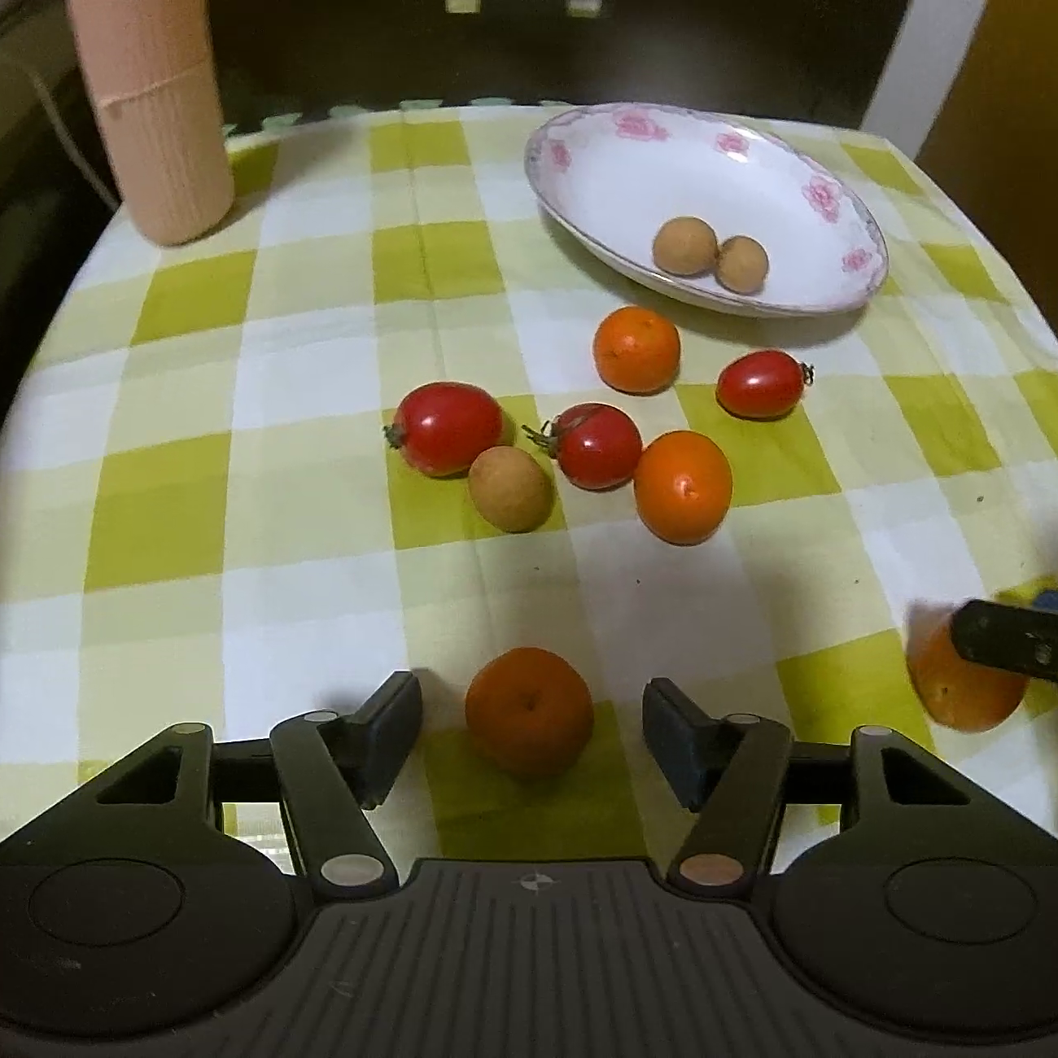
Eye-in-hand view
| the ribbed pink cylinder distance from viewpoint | 17.2 centimetres |
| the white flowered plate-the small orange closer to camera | the small orange |
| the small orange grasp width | 3.4 centimetres |
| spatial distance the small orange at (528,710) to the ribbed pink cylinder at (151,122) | 27.6 centimetres |
